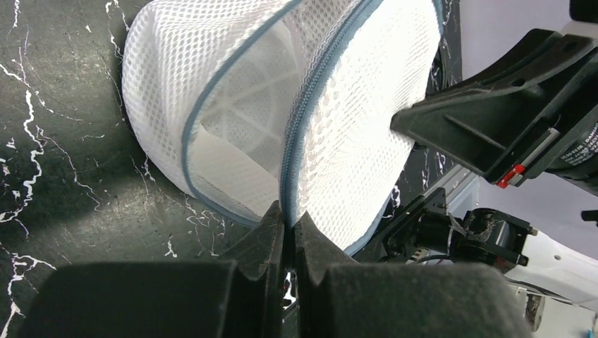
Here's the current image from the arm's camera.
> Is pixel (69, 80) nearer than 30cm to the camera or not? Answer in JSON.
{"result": true}
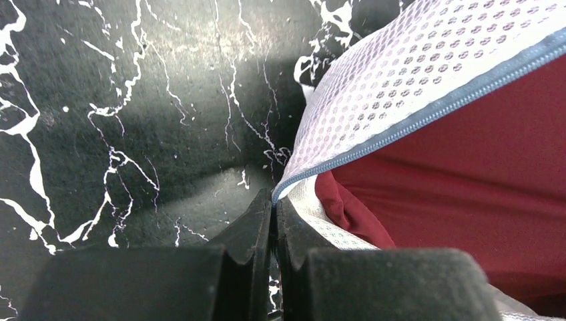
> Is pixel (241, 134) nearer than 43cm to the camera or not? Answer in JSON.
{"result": true}
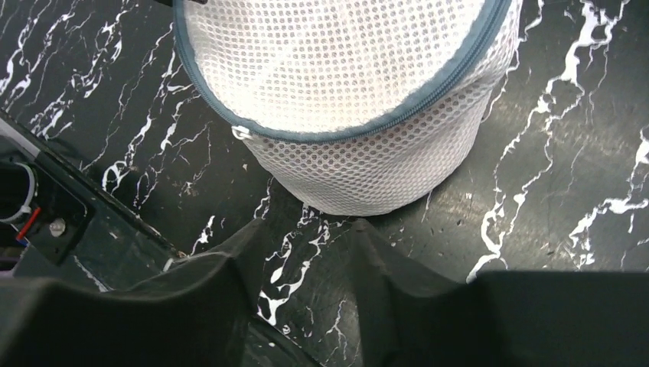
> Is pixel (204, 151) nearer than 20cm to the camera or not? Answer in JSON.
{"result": false}
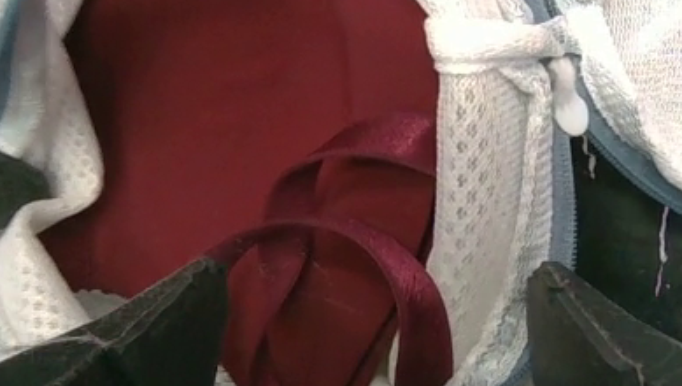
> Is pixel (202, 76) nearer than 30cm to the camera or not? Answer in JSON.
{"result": true}
